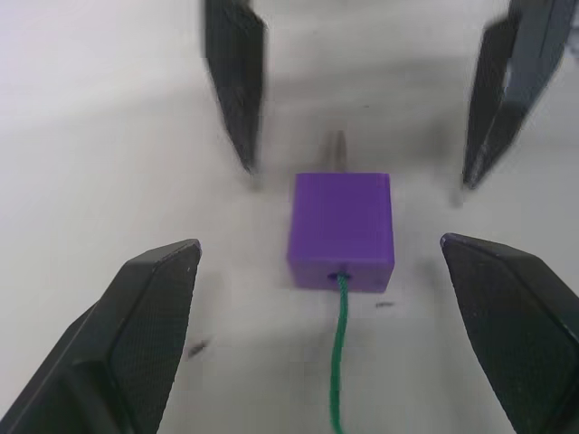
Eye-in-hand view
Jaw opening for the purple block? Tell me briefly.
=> Around 2.7 centimeters across.
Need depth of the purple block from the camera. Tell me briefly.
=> Estimated at 9.7 centimeters.
